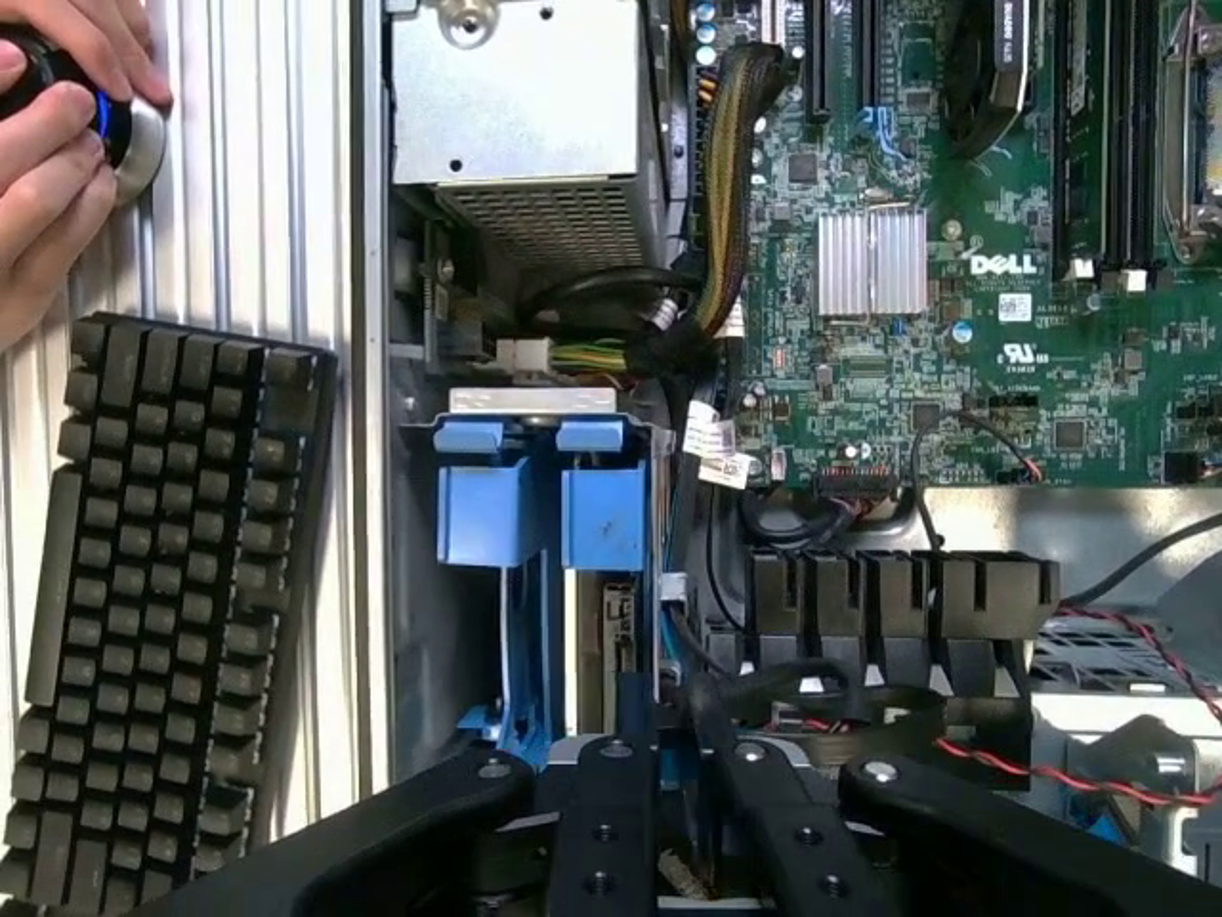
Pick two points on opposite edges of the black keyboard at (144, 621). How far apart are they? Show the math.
Physical span ≈ 12.4 cm
Endpoints: (38, 607), (292, 641)
Apparent span = √((292 - 38)² + (641 - 607)²) = 256 px
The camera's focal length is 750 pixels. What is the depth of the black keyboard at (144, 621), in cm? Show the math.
Distance from the camera = focal length × physical span / apparent span = 750 × 12.4 / 256 = 36.3 cm
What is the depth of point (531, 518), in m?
0.214
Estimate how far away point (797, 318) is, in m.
0.325
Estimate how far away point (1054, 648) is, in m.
0.297
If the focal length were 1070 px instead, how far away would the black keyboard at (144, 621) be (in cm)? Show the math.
Distance from the camera = focal length × physical span / apparent span = 1070 × 12.4 / 256 = 51.8 cm
